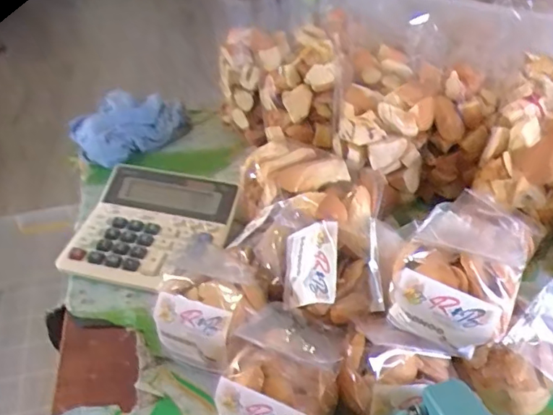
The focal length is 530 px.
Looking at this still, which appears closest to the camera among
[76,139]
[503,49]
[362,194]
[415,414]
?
[415,414]

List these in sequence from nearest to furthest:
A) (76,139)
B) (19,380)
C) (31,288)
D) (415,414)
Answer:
(415,414) → (76,139) → (19,380) → (31,288)

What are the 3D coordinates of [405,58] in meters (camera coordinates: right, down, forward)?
(0.170, -0.196, 0.695)

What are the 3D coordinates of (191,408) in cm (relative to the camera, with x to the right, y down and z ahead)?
(-7.3, 17.2, 45.1)

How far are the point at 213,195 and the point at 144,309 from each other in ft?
0.531

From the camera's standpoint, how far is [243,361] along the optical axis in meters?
0.422

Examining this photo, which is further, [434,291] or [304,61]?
[304,61]

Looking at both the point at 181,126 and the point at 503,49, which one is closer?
the point at 503,49

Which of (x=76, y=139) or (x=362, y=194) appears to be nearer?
(x=362, y=194)

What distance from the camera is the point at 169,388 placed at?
46.1cm

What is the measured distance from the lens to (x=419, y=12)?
62.5 cm

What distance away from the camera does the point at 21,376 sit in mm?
1136

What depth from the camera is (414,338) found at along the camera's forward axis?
41.8 cm

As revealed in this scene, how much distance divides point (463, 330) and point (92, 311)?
0.359 m

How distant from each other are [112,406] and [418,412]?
0.254 m

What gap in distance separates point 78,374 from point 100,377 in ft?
0.068

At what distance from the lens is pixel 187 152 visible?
29.16 inches

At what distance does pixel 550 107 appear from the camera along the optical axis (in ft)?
1.862

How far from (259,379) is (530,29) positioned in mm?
511

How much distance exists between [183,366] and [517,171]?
384 millimetres

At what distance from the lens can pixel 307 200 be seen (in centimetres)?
54.9

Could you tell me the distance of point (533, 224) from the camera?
56.4 centimetres

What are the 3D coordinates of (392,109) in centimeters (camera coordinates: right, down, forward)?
(12.8, -10.8, 58.2)
